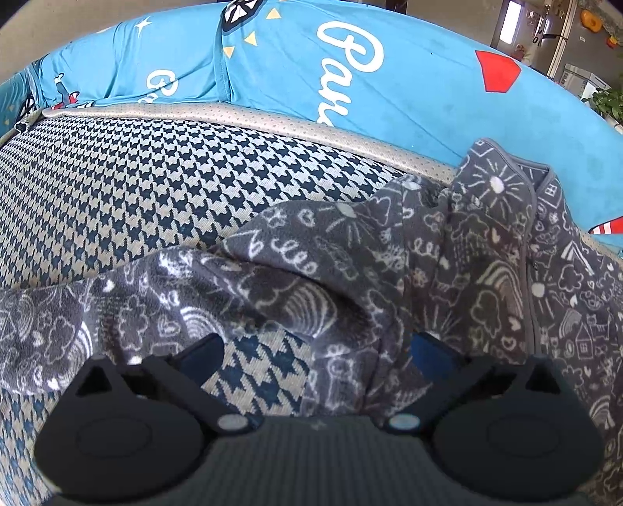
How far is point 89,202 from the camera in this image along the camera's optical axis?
0.24 metres

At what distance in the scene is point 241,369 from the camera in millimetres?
169

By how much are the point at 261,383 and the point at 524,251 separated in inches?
9.35

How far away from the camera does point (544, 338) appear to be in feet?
0.57

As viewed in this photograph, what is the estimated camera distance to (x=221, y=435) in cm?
5.5

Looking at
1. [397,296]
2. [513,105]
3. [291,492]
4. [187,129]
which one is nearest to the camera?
[291,492]

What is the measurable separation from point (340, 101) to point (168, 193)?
0.713 feet

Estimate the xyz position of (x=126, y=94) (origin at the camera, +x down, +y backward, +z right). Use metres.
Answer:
(-0.310, -0.361, -0.341)

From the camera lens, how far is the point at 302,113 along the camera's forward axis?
1.049 ft

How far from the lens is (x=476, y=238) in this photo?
204 mm

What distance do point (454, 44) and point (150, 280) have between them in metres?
0.38

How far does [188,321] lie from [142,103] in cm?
40.4

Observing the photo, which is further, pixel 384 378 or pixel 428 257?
pixel 428 257

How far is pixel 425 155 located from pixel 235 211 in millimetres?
223

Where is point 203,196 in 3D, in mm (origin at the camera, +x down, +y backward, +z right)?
(-66, -246, -105)

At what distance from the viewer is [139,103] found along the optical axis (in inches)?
13.58

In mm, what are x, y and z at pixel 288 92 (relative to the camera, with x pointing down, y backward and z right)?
(-216, -307, -36)

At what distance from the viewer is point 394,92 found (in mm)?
276

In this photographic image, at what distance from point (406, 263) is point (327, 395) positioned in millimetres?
103

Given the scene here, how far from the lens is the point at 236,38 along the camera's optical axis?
27.5 cm

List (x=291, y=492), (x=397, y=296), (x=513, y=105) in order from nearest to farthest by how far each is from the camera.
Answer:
(x=291, y=492) < (x=397, y=296) < (x=513, y=105)

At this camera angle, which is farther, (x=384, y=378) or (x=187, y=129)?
(x=187, y=129)

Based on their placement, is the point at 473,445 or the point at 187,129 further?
the point at 187,129
